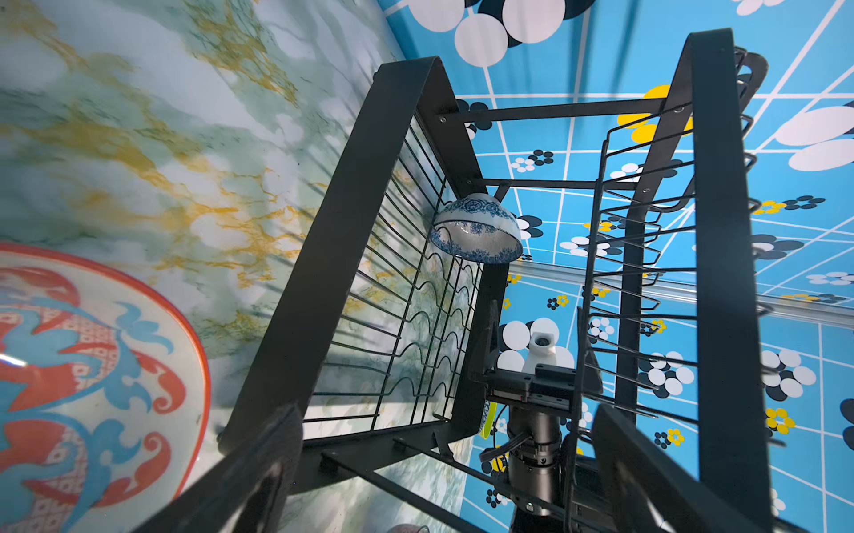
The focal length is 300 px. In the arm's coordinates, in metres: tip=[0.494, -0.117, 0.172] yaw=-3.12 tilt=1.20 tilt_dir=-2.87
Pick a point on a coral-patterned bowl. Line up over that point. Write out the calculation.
Coral-patterned bowl: at (105, 380)
Spot straight below the gripper: (161, 331)
Offset right in the image: about -0.028 m
Offset up in the image: about -0.002 m
Image right, in the arm's axes = (cos(yaw), sin(yaw)) = (cos(-3.12), sin(-3.12)) = (-1.000, -0.022)
Image up, in the arm's axes = (-sin(yaw), cos(yaw)) = (0.022, -1.000)
Move = offset right * image right + offset up * image up = -0.028 * (-1.000, -0.022) + (-0.002) * (0.022, -1.000) = (0.028, 0.003) m
New position = tip + move = (0.494, -0.117) + (0.028, 0.003) = (0.522, -0.114) m
Distance to move = sqrt(0.028^2 + 0.003^2) = 0.028 m
Already lined up (within 0.02 m)? 0.028 >= 0.02, so no
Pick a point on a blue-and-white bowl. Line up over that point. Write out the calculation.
Blue-and-white bowl: at (467, 241)
Spot straight below the gripper: (161, 331)
Offset right in the image: about 0.324 m
Offset up in the image: about -0.016 m (measured parallel to the ground, though from here the point appears above the landing spot)
Image right, in the arm's axes = (cos(yaw), sin(yaw)) = (cos(-3.12), sin(-3.12)) = (-1.000, -0.022)
Image up, in the arm's axes = (-sin(yaw), cos(yaw)) = (0.022, -1.000)
Move = offset right * image right + offset up * image up = 0.324 * (-1.000, -0.022) + (-0.016) * (0.022, -1.000) = (-0.324, 0.009) m
New position = tip + move = (0.494, -0.117) + (-0.324, 0.009) = (0.170, -0.108) m
Distance to move = sqrt((-0.324)^2 + 0.009^2) = 0.324 m
Already lined up (within 0.02 m)? 0.324 >= 0.02, so no
